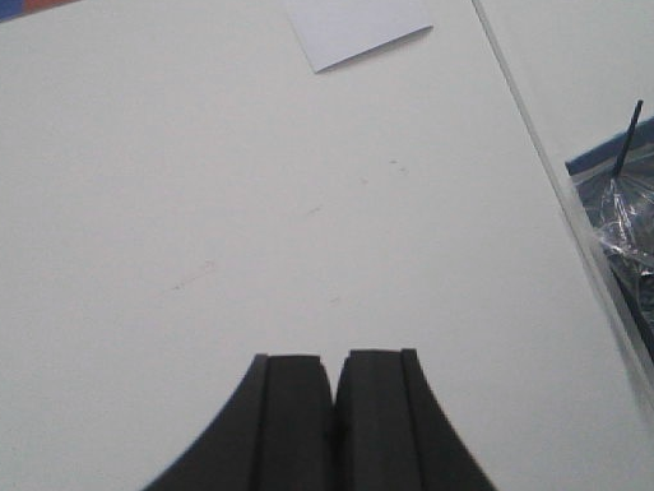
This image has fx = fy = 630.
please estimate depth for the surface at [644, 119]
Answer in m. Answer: Approximately 1.054 m.
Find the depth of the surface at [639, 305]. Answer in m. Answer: 0.937 m from the camera.
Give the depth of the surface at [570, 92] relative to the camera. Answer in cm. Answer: The depth is 101.6 cm.
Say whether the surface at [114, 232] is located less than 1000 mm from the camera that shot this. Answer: Yes
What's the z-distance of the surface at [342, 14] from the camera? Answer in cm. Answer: About 89.1 cm.
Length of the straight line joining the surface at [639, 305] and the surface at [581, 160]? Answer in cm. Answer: About 23.8 cm.
